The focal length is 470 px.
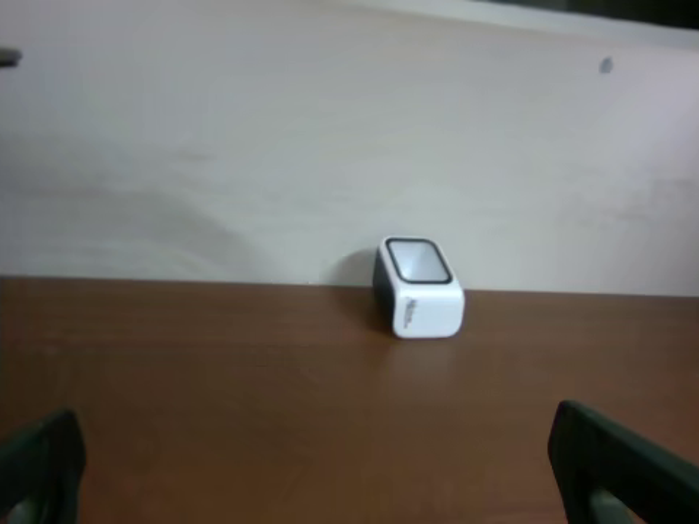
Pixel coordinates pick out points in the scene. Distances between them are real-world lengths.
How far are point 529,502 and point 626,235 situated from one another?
54.0 cm

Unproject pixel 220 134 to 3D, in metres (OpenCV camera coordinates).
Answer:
(-0.158, -0.156, 0.570)

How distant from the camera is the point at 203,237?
0.618m

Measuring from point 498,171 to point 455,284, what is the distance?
0.637 ft

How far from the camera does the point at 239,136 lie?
57.5 centimetres

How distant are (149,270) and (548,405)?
507 millimetres

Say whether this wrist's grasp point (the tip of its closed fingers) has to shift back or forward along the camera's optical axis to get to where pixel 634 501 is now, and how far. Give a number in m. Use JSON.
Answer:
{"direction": "back", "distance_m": 0.021}

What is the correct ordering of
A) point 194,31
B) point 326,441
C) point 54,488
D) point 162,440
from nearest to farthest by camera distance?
1. point 54,488
2. point 162,440
3. point 326,441
4. point 194,31

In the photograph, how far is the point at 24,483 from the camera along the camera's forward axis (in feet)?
0.240

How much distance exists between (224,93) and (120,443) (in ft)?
1.293

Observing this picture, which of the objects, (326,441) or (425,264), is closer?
(326,441)

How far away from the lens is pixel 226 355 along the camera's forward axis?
0.491 meters

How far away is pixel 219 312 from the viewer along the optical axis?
0.569 metres

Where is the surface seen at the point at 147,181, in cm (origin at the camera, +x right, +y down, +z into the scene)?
(-25.1, -10.0, 57.2)

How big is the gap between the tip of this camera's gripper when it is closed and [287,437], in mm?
328

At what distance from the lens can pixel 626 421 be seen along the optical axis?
1.612ft

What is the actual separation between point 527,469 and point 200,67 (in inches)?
20.87

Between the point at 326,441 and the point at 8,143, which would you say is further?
the point at 8,143

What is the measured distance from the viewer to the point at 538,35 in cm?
60.7

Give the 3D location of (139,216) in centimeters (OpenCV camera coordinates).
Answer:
(-26.9, -5.8, 58.7)

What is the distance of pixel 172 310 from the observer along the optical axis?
553mm

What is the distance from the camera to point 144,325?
20.42 inches

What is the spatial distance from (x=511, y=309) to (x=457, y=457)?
0.329 meters

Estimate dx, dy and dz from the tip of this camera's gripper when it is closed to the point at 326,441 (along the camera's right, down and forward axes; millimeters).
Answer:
(-13, 120, 307)

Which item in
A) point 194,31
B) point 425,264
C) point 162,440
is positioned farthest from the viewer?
point 425,264

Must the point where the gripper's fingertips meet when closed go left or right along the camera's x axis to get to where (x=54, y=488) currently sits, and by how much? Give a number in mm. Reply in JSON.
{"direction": "left", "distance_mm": 46}

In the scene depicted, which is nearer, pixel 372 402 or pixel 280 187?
pixel 372 402
